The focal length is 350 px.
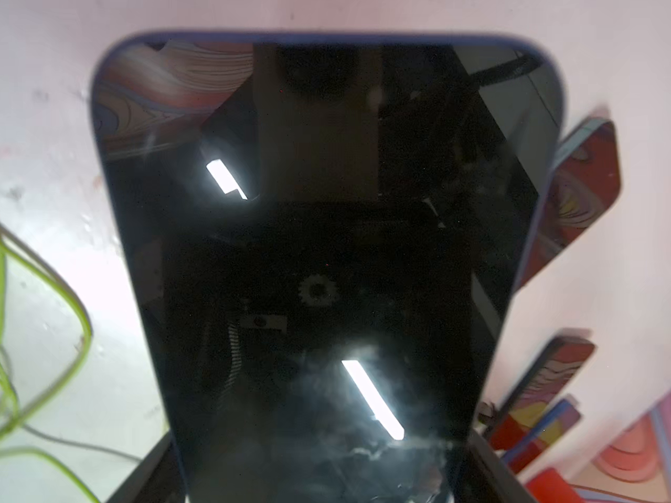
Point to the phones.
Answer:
(325, 242)

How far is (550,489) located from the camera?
525mm

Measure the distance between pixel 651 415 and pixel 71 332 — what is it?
897 mm

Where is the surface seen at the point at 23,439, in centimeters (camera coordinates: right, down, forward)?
(-14.3, 8.1, 15.2)

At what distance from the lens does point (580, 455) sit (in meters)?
0.60

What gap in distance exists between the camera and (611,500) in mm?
641

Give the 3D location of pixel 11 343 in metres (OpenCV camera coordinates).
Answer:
(-0.128, 0.034, 0.130)

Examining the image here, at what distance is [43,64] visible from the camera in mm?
98

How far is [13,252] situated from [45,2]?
0.07 metres

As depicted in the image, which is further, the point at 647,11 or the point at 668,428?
the point at 668,428

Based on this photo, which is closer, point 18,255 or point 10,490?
point 18,255

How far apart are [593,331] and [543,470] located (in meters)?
0.29

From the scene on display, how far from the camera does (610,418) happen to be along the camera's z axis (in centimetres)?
56.1

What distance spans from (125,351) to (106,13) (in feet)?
0.41

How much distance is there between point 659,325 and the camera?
453mm

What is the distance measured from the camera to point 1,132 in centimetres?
10.1

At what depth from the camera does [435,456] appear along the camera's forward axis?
8.6 centimetres

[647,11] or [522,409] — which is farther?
[522,409]
